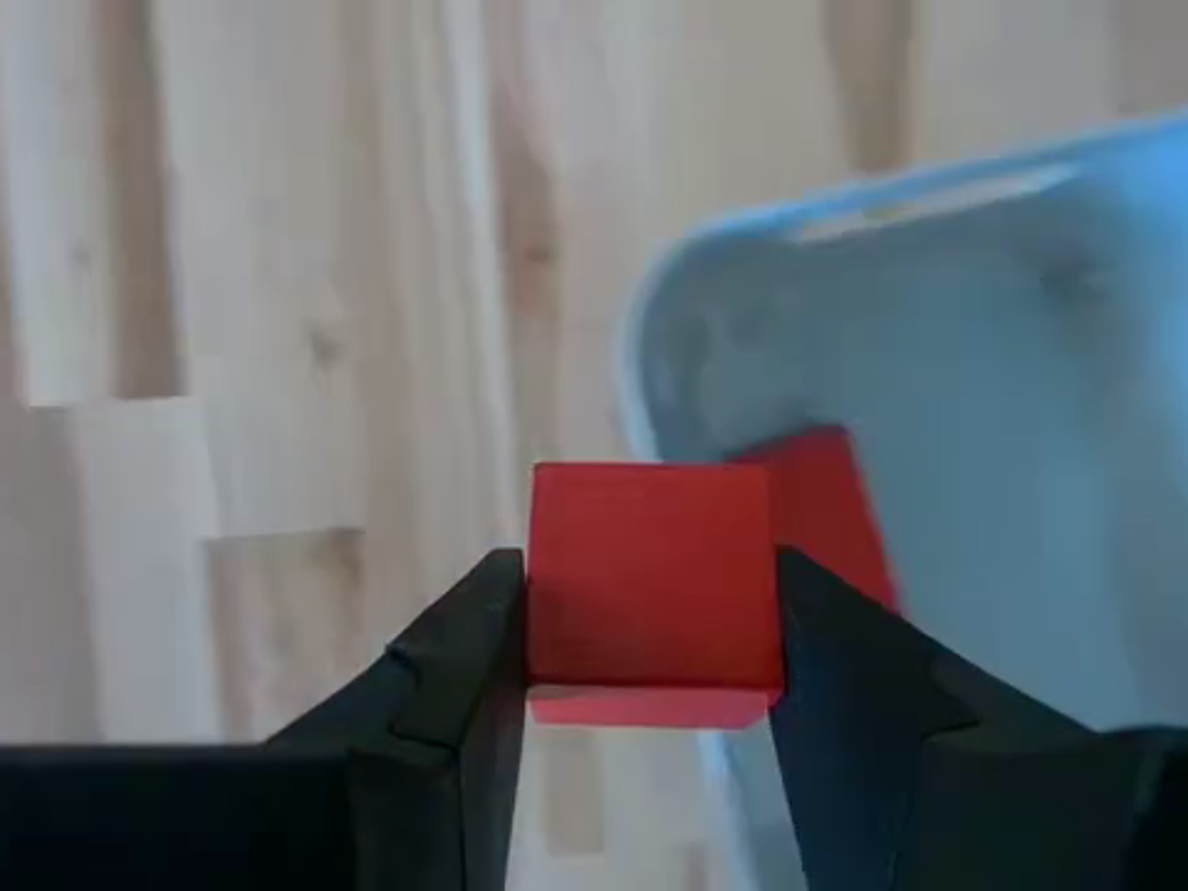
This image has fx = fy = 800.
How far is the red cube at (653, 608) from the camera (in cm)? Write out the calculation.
Actual size ≈ 3.4 cm
Endpoints: (653, 464), (653, 726)
Size in the image = 726 - 464 = 262 px
Depth = focal length * actual size / size in the image = 800 * 3.4 / 262 = 10.4 cm
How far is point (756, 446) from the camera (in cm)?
22.5
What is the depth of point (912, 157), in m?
0.226
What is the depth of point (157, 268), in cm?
22.0
